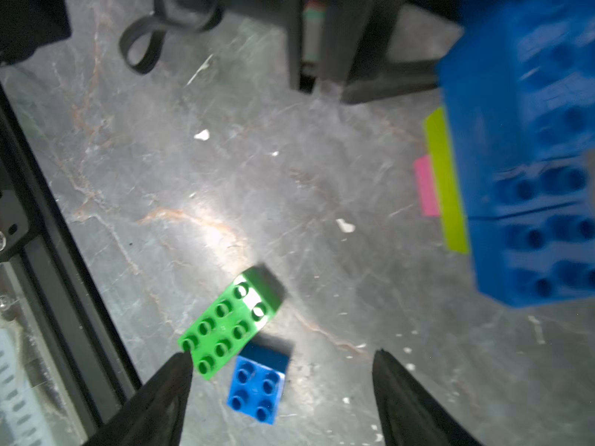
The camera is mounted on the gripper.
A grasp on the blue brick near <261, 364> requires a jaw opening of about 3.1 centimetres.
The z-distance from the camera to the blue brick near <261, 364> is 15.3 centimetres.
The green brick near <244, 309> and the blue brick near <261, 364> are 3.3 centimetres apart.
